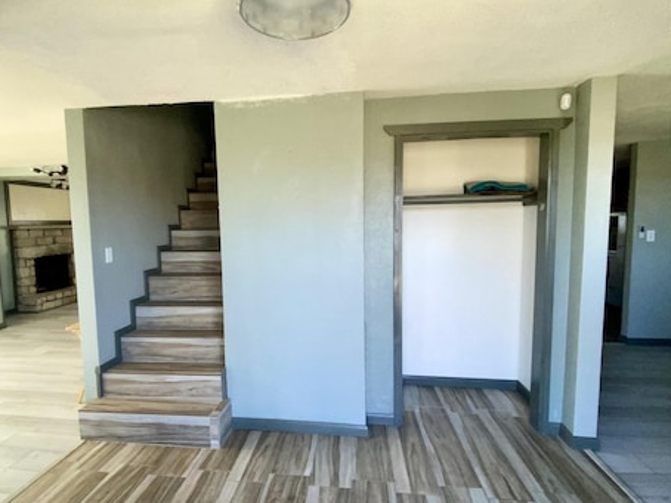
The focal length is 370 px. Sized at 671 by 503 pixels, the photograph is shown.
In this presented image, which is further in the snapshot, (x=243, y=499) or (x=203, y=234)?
(x=203, y=234)

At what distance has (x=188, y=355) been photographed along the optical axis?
107 inches

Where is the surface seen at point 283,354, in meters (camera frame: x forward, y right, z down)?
(2.47, -0.37, 0.70)

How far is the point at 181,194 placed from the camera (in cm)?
375

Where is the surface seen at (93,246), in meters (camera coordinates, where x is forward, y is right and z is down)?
(2.53, -1.73, -0.03)

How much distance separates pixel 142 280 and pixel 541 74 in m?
3.21

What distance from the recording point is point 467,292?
10.4 feet

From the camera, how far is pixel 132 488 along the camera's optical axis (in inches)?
76.3

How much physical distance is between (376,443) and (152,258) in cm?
240

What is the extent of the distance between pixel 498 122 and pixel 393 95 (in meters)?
0.69

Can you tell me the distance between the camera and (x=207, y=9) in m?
1.39

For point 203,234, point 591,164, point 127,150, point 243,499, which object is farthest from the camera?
point 203,234

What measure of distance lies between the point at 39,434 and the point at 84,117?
225 cm

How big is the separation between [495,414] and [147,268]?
3.04 meters

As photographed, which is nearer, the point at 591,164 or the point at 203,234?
the point at 591,164

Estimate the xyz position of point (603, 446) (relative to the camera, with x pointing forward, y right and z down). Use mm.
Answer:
(2448, 1673, 1230)

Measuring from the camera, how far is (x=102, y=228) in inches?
103

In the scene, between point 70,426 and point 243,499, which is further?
point 70,426

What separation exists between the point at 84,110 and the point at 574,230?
331cm

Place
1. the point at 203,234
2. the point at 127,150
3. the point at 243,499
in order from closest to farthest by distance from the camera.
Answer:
the point at 243,499 → the point at 127,150 → the point at 203,234

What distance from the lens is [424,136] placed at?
2535 mm

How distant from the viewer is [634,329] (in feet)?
14.6

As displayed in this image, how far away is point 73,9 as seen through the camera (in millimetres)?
1325
